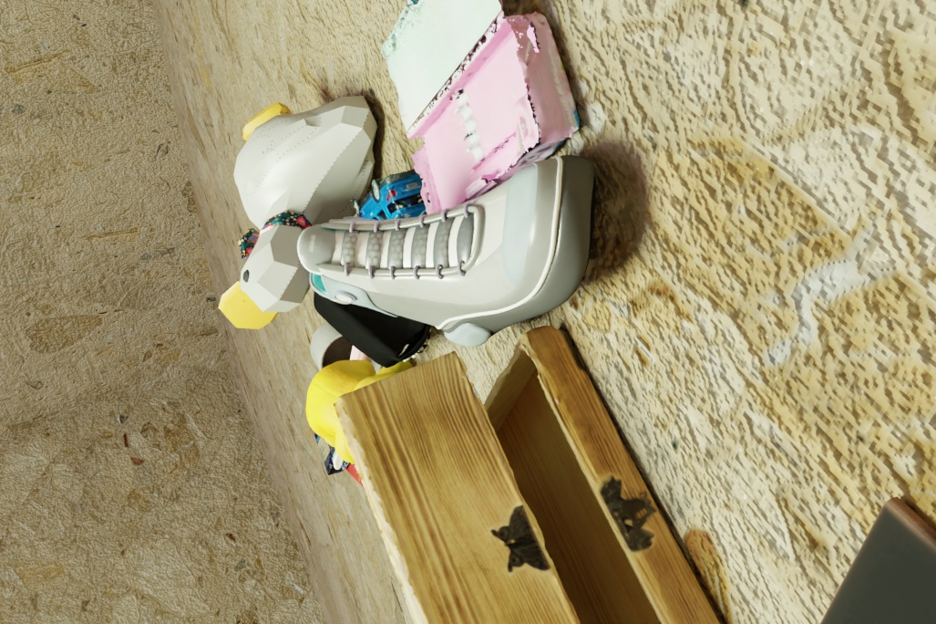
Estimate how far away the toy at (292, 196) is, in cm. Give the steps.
Endpoints: (279, 102), (253, 329)
Real span ≈ 24.0 cm
Apparent span = √((279 - 253)² + (329 - 102)²) = 228 px
Focal length ≈ 840 px
Depth = focal length · real span / apparent span = 840 · 24.0 / 228 = 88.4 cm
